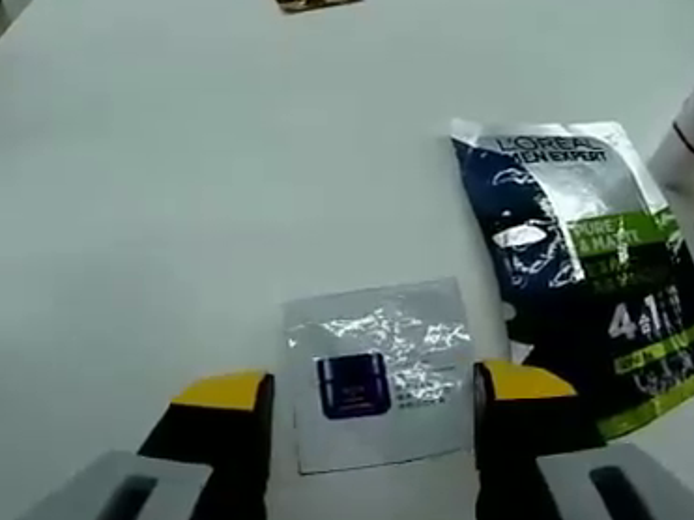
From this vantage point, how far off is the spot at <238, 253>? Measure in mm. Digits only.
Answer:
155
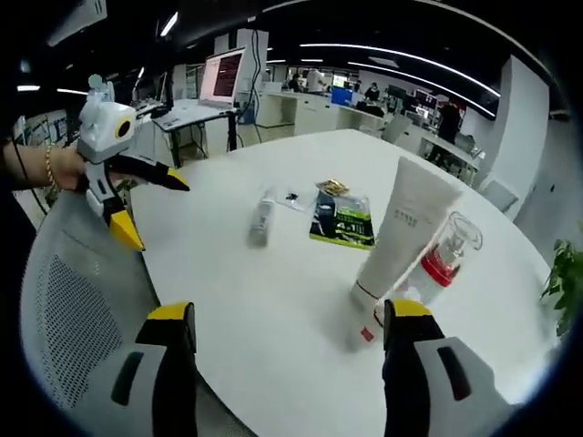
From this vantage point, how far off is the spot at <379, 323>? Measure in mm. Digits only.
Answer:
136
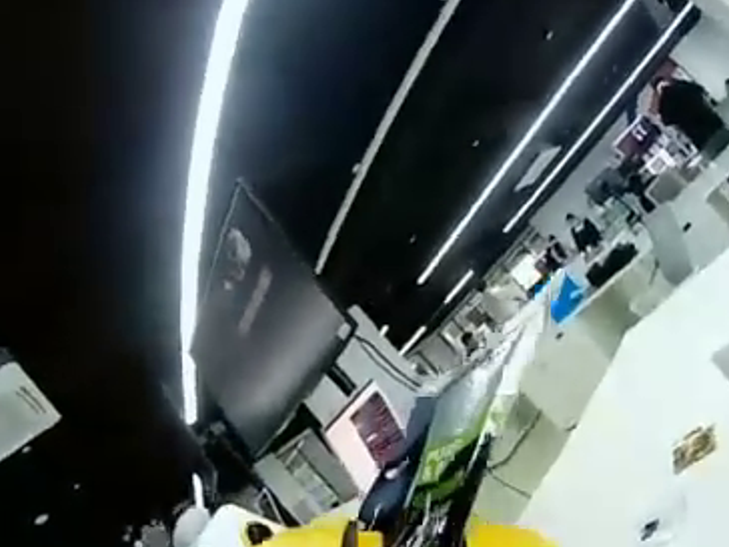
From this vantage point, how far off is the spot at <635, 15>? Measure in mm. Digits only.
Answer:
3651
